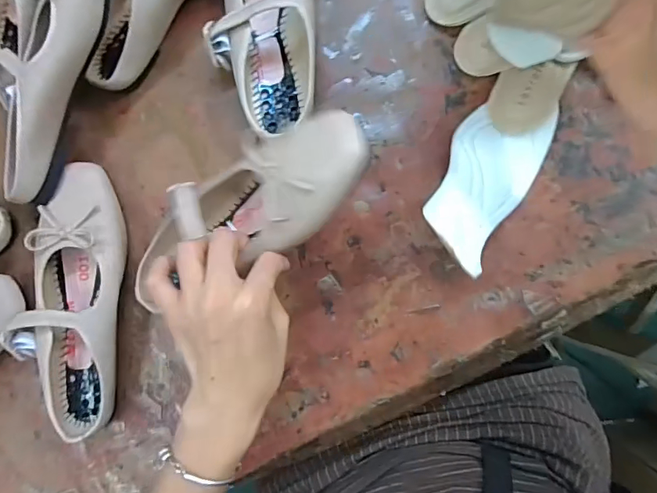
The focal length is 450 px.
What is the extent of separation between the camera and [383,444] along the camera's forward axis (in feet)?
1.46

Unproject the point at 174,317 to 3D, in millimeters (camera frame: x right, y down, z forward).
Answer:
(-102, 47, 294)

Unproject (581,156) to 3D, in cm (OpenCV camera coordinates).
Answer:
(22.7, -8.1, 40.4)

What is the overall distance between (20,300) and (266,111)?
0.29 metres

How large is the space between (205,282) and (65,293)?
0.23m

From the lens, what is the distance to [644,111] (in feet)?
0.96

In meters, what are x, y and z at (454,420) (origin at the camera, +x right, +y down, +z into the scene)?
(0.125, 0.174, 0.448)

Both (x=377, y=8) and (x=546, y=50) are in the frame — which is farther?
(x=377, y=8)

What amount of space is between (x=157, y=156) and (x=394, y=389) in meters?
0.32

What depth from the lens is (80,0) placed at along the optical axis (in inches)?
14.21

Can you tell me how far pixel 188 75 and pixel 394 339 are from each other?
1.062 ft

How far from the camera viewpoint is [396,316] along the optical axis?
0.41 meters

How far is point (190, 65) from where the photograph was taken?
0.44 meters

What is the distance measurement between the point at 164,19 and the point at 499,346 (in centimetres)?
42.3

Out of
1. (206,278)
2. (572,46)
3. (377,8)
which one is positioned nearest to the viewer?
(206,278)

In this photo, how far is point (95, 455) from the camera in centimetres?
42.7

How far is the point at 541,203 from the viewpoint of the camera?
40.4 cm

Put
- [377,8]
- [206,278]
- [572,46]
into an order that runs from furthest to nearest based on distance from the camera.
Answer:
[377,8], [572,46], [206,278]

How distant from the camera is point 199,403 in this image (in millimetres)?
296

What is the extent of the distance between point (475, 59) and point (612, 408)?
1010mm

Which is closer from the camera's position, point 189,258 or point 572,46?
point 189,258

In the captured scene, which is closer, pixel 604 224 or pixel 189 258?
pixel 189 258

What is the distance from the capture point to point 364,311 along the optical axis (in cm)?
41.2
